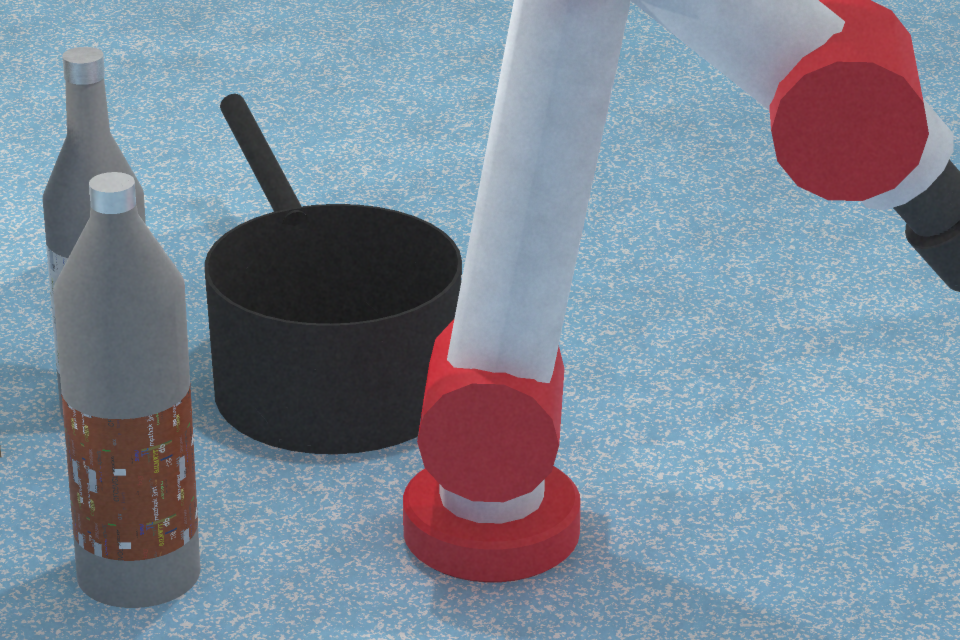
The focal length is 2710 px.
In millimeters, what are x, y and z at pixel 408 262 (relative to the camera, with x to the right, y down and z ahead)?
(-58, -46, 2190)

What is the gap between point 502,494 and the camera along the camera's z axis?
1.90 m

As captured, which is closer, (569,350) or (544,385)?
(544,385)

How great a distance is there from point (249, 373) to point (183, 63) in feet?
2.37

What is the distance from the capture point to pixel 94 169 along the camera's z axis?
2.01 m

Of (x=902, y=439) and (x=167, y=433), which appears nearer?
(x=167, y=433)

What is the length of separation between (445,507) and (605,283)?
1.391 feet

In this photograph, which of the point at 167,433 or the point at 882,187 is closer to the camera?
the point at 882,187

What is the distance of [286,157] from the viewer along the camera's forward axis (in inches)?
99.42

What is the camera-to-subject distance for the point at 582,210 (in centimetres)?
182.6

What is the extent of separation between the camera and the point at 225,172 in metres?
2.50

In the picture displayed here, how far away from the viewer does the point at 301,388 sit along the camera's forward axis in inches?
80.58

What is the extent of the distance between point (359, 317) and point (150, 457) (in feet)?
1.38

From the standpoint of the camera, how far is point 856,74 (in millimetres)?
1682

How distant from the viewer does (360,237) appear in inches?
86.55

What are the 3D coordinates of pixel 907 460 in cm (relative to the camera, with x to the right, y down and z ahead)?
(32.7, 10.7, 207.1)

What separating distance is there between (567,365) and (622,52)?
631mm
